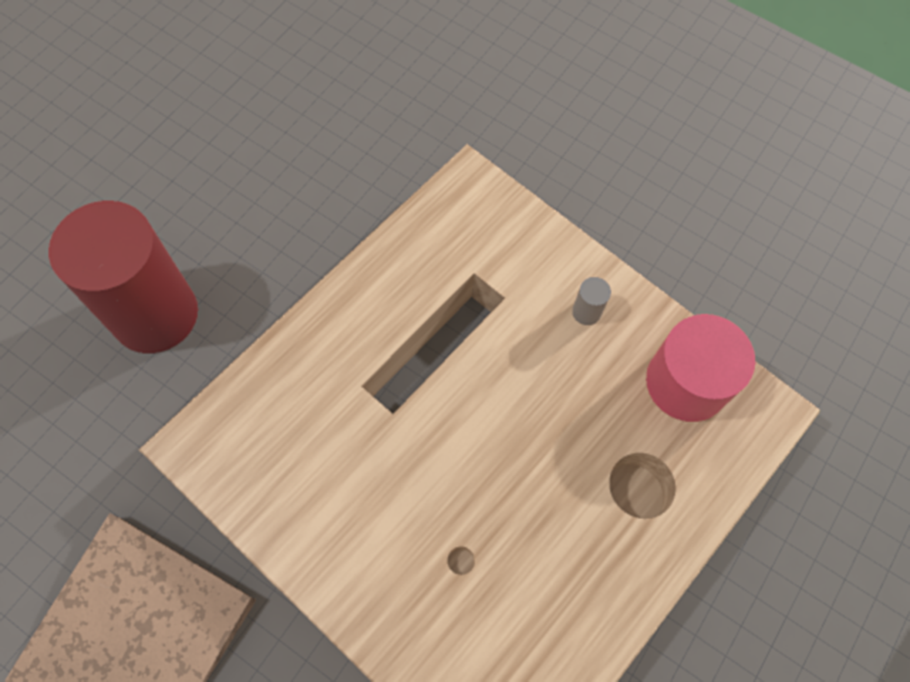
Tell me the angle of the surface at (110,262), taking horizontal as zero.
Approx. 0°.

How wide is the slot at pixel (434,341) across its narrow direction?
Approx. 15 mm.

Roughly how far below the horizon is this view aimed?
Approx. 68°.

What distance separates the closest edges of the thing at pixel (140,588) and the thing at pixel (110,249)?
Approx. 59 mm.

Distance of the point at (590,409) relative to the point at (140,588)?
Approx. 155 mm.

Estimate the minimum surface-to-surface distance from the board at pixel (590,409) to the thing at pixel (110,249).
Approx. 28 mm.

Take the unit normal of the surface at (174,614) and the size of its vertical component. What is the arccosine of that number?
Approx. 9°.

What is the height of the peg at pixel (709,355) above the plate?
Approx. 25 mm.

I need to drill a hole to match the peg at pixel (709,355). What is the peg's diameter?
Approx. 28 mm.

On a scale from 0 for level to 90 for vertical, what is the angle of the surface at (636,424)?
Approx. 0°.

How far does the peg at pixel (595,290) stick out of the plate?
Approx. 17 mm.

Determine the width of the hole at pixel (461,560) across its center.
Approx. 9 mm.

